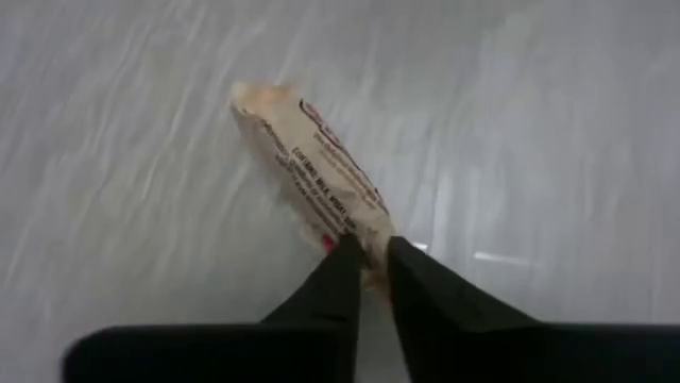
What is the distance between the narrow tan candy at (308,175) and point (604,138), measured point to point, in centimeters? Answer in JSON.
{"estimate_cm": 10.9}
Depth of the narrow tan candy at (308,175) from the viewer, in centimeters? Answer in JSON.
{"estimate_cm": 9.9}
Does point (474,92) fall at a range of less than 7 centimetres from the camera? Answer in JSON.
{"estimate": false}
